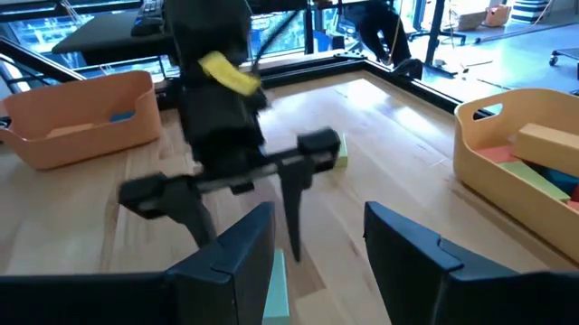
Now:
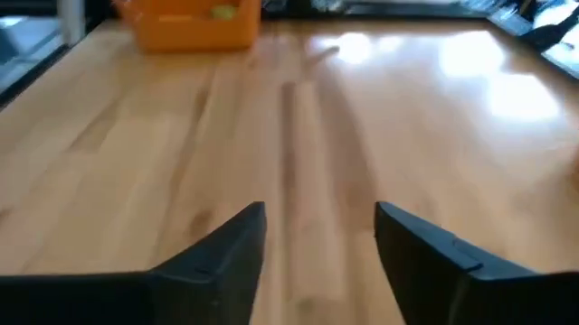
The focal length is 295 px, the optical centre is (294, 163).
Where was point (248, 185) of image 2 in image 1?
hidden
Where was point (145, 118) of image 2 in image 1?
[49, 244]
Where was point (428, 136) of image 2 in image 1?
[339, 181]
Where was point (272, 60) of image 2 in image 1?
[182, 145]
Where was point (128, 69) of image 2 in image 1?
[22, 193]
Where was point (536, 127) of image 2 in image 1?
[421, 148]
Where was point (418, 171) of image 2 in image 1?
[337, 216]
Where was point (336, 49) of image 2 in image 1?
hidden
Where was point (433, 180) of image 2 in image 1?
[352, 221]
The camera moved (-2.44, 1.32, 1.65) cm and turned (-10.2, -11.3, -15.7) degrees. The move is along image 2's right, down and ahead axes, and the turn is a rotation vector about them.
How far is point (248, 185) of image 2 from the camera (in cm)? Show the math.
In image 1: hidden, so can't triangulate
Depth by eye: about 26.2 cm
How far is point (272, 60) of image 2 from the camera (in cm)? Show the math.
In image 1: (182, 145)
Lens distortion: small
Corrected for the turn = (182, 145) rotated by (10.2, 11.3, 15.7) degrees = (257, 72)
Parallax in x = 257 - 272 = -15 px
Pixels from centre = 257 - 294 = -37 px
Depth = (focal length * move right - pixels from centre * move ahead) / parallax = (295 * (-2.44) - (-37) * 1.65) / (-15) = (-719.8 - (-61.05)) / (-15) = -658.75 / (-15) = 43.9 cm
